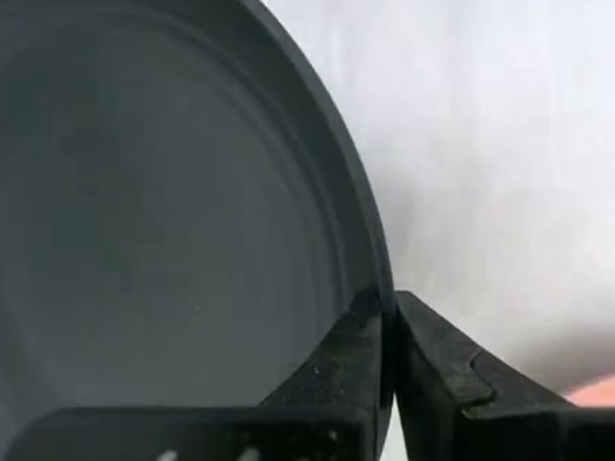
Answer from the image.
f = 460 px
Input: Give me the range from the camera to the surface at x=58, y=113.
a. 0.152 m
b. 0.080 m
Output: a
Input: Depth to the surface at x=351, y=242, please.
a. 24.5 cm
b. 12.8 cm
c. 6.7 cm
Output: b
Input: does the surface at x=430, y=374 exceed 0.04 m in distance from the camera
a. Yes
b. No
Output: a
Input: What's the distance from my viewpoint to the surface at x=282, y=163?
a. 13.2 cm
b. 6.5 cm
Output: a
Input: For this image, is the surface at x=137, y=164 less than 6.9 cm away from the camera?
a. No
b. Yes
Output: a
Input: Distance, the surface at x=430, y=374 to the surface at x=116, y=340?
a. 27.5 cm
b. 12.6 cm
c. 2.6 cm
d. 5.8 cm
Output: b
